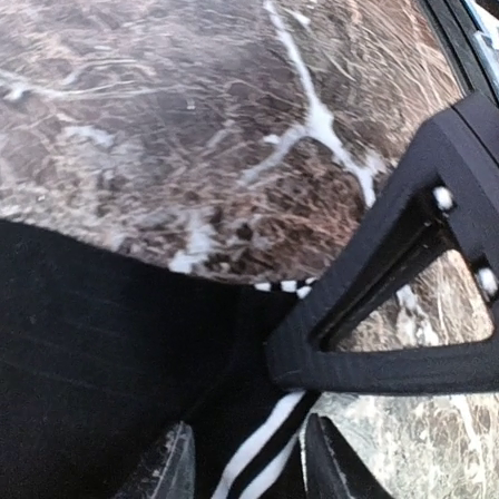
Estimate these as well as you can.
Q: whats the distance to the dark fabric located at column 50, row 353 from the gripper fingers
A rough figure will do. Spell it out.
A: two inches
